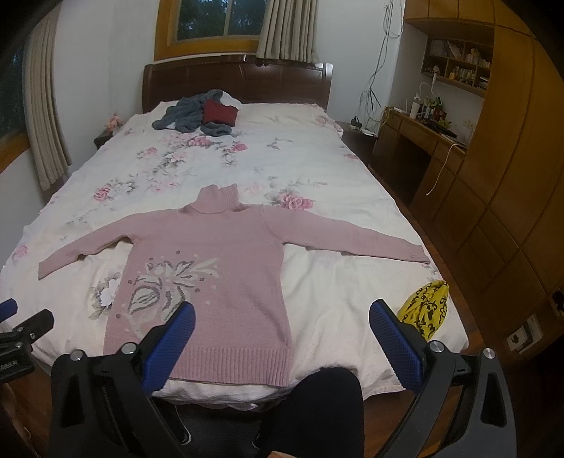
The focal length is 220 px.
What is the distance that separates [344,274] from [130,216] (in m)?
0.739

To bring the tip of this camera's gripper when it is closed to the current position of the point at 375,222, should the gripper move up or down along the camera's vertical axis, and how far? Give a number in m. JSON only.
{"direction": "up", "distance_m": 0.097}

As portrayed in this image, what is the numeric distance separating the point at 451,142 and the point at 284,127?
1362 mm

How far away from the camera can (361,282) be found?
1.770ft

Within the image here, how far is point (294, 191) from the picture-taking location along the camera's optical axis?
2.709 feet

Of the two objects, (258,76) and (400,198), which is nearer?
(258,76)

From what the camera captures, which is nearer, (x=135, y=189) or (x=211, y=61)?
(x=135, y=189)

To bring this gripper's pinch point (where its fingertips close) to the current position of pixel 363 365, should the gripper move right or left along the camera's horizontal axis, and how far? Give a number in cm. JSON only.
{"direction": "right", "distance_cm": 18.2}

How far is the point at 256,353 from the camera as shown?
0.409m

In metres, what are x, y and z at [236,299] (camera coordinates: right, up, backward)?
(-0.107, -0.140, -0.478)

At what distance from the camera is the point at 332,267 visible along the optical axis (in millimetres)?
564

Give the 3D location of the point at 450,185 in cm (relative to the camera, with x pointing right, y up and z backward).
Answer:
(135.1, 43.7, -131.5)

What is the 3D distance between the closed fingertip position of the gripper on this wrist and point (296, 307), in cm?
36.8

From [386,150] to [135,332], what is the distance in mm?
2594

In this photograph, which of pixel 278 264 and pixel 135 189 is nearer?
pixel 278 264

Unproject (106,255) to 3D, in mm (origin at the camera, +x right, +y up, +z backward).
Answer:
(-537, -51, -495)

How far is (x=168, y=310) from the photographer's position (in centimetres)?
43.3

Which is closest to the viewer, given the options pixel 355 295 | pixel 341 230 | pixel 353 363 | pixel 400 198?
pixel 353 363

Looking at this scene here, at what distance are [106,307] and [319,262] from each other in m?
0.592

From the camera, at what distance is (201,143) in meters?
1.098

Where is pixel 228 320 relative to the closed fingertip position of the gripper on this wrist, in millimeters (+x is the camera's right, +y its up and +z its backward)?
(-123, -145, -317)

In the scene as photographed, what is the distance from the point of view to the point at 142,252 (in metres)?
0.524

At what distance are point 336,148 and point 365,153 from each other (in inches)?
39.48

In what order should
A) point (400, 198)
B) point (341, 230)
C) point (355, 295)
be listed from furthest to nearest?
point (400, 198)
point (341, 230)
point (355, 295)

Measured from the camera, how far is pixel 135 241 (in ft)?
1.796

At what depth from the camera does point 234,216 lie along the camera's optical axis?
68.4cm

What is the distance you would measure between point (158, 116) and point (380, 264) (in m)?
1.779
